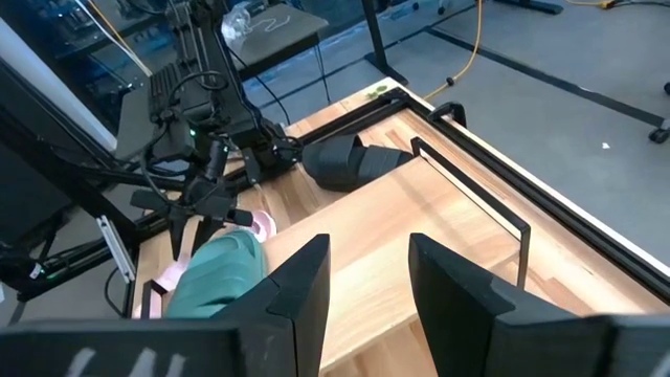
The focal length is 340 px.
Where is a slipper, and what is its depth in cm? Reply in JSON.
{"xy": [342, 163], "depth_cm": 64.9}
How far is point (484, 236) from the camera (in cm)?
37.1
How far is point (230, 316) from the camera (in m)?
0.06
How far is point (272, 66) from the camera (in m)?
1.11
